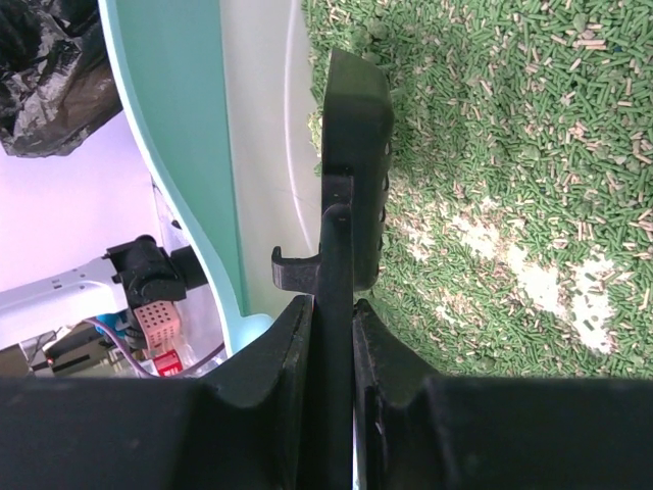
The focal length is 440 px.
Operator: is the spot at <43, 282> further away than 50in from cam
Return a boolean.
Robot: False
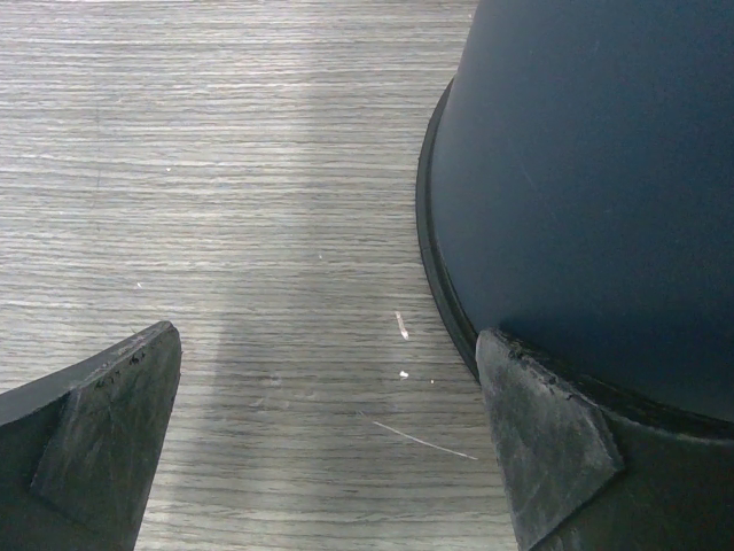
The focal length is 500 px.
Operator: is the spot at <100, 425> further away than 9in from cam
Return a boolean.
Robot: False
